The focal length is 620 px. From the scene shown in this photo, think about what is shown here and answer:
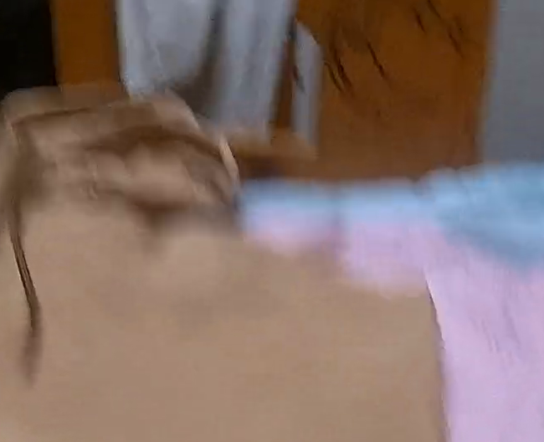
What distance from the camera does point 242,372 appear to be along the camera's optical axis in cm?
25.8

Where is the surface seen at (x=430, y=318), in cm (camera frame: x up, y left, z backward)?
(-4.5, -7.8, -29.7)

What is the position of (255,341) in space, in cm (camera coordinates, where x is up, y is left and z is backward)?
(-5.3, 0.7, -27.5)

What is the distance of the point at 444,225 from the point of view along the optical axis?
1.256 feet

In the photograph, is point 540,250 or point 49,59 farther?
point 49,59

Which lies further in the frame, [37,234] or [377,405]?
[37,234]

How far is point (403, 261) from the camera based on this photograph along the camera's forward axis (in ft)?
1.172

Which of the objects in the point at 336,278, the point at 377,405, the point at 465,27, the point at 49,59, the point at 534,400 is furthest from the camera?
the point at 49,59

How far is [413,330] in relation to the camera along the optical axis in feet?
0.939

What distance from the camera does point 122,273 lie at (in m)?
0.330

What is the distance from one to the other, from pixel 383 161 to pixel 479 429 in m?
0.221

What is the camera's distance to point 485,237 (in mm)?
376

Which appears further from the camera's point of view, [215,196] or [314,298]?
[215,196]

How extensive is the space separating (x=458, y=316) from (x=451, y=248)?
56mm

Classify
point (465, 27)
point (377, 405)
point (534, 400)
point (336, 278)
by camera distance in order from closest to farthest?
point (377, 405)
point (534, 400)
point (336, 278)
point (465, 27)

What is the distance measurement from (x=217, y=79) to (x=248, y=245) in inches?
20.16

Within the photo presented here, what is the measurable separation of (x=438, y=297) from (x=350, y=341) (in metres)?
0.082

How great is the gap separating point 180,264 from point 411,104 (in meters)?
0.194

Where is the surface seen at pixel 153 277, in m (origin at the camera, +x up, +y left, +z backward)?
(-0.029, 0.063, -0.327)

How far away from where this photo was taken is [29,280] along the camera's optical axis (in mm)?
320

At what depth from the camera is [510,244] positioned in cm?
37.2

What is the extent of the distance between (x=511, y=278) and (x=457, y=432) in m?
0.125

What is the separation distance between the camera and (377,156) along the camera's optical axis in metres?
0.434
